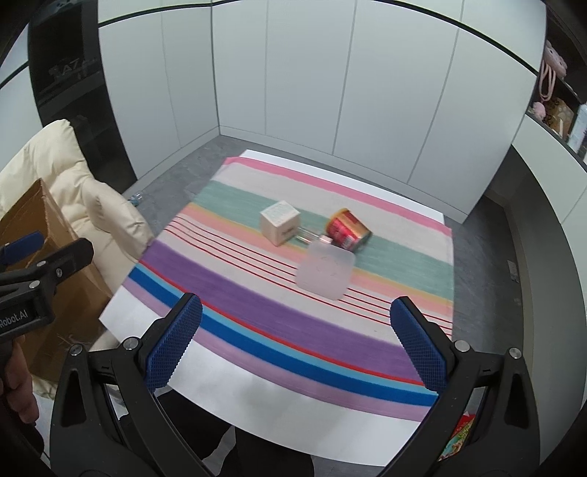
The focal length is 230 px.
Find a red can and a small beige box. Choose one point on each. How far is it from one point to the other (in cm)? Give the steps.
Red can: at (347, 232), depth ≈ 35.7 cm
Small beige box: at (280, 221), depth ≈ 35.8 cm
Offset in the image plane ≈ 11.0 cm
Depth offset = 35.8 - 35.7 = 0.1 cm
Total distance = sqrt(offset in the image plane^2 + depth offset^2) = sqrt(11.0^2 + 0.1^2) = 11.0 cm
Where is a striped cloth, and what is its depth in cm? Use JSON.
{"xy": [339, 353], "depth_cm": 27.9}
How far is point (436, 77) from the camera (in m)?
0.69
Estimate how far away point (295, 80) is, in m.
1.04
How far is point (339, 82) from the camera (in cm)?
94.4
